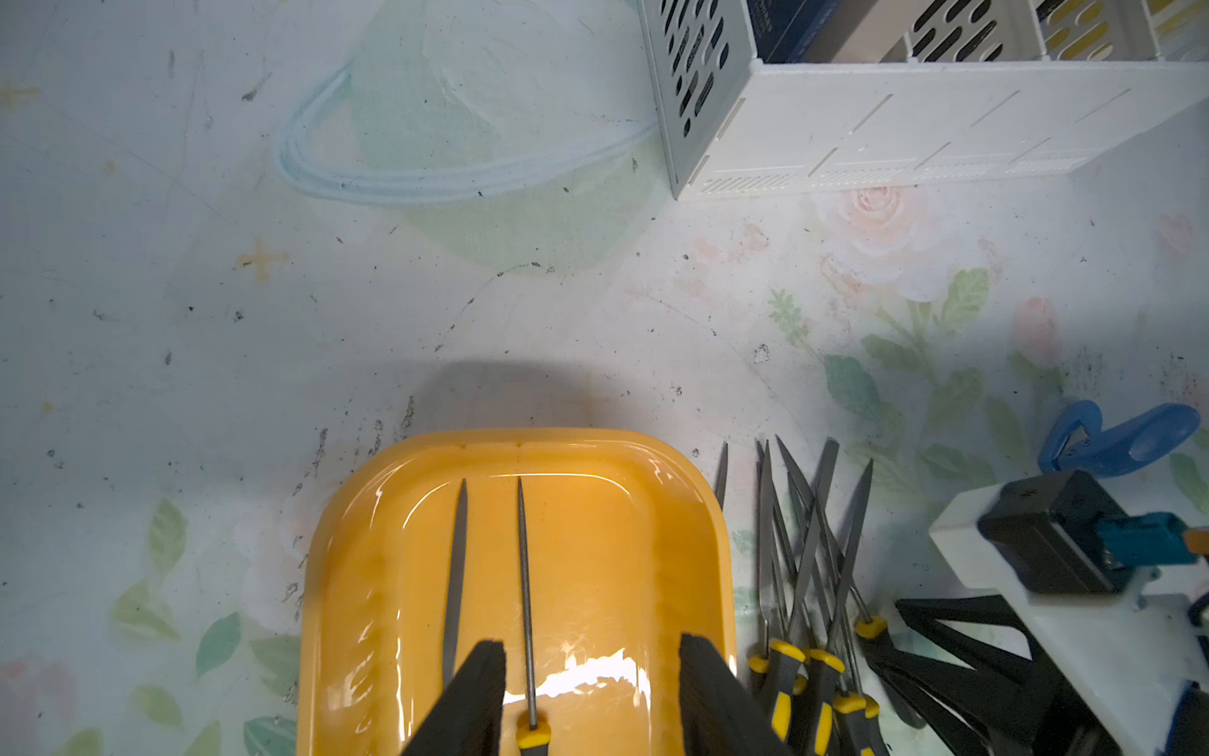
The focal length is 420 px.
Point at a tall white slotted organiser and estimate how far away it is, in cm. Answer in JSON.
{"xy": [980, 108], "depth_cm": 23.2}
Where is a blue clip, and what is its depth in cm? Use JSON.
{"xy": [1085, 455], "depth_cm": 27.5}
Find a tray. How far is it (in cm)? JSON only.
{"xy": [627, 528], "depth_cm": 23.9}
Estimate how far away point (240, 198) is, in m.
0.23
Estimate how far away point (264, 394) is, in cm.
21.7
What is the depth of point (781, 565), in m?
0.26
